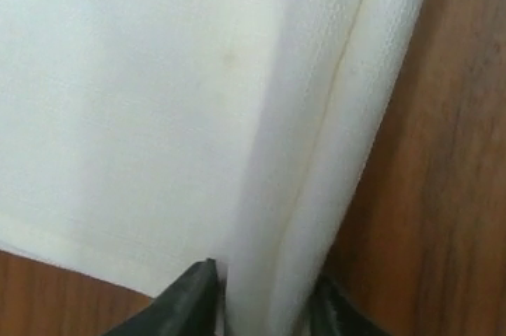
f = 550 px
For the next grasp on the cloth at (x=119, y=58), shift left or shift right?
left
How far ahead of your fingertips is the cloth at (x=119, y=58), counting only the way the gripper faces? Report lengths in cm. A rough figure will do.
5 centimetres
